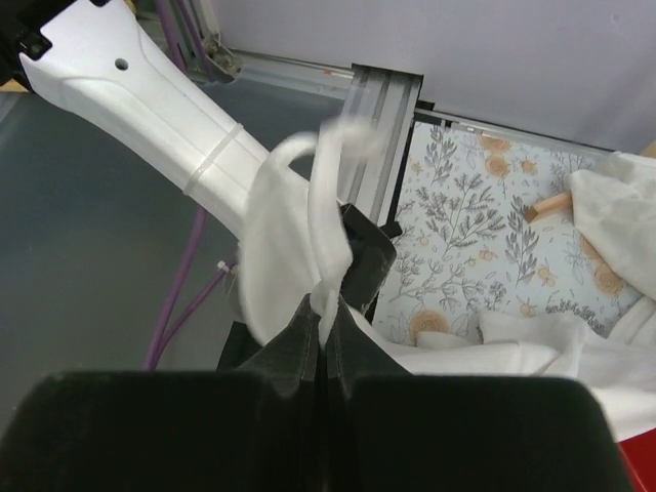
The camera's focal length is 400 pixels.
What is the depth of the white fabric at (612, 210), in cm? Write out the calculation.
Real size ≈ 12.3 cm
Edges: (612, 154), (612, 270)
Size in pixels = 270 - 154 = 116 px
Distance = focal length · real size / size in pixels = 400 · 12.3 / 116 = 42.4 cm
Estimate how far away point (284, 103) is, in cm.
52.2
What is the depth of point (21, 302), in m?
0.414
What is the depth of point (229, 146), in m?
0.254
